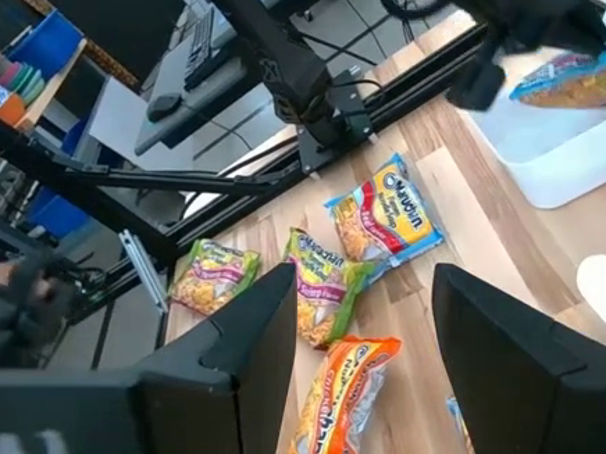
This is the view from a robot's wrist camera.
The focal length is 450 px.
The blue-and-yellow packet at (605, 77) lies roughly 40.5 centimeters from the fingertips.
